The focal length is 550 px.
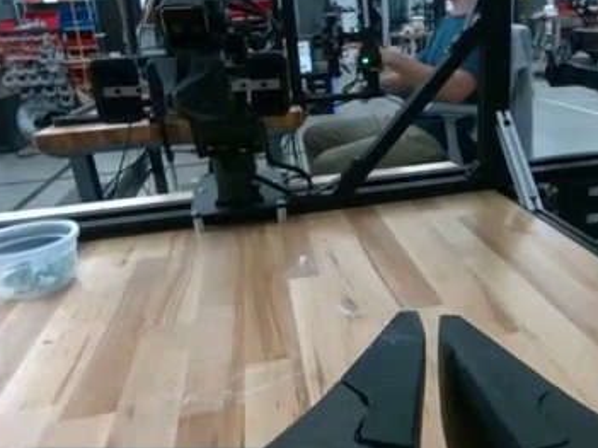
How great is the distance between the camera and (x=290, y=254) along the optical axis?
2.054ft

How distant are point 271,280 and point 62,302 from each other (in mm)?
205

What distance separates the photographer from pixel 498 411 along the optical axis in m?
0.06

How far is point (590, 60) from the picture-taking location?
0.79 metres

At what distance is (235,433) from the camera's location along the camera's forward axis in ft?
1.18

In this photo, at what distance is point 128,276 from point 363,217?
0.29 metres

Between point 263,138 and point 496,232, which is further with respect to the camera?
point 263,138

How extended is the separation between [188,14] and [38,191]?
3291mm

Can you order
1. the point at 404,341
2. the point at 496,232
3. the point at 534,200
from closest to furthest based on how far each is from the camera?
the point at 404,341, the point at 496,232, the point at 534,200

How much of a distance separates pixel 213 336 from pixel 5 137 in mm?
4448

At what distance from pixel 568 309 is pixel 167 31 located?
1.511 ft

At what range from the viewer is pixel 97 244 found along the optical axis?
0.73 meters

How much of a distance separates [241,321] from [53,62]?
13.612 ft

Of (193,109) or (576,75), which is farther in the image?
(576,75)

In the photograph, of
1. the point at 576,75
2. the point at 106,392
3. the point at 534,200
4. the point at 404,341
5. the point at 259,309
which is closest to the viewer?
the point at 404,341

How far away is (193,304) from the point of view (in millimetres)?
541

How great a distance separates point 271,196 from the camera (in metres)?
0.76

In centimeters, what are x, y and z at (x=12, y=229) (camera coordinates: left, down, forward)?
(30.6, 0.7, 65.2)

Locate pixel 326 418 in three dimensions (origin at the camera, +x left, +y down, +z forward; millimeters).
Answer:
(-3, 23, 66)

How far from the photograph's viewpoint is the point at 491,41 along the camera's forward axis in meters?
0.69

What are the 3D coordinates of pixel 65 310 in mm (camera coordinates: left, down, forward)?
(220, 84, 564)

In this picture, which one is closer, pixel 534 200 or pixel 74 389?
pixel 74 389

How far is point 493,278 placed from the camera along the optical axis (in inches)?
20.10
